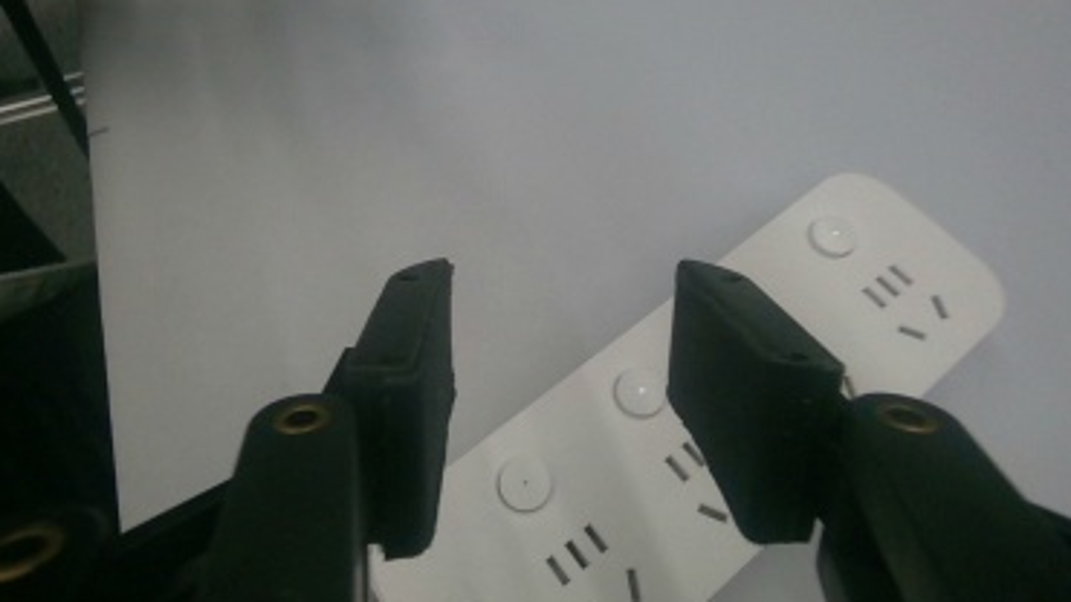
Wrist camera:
Prompt: Planning a pinch grasp on the button seen at (528, 484): how wide is it?
Response: 0.6 inches.

Prompt: Tell me the distance from the camera to the power strip.
Response: 6.6 inches.

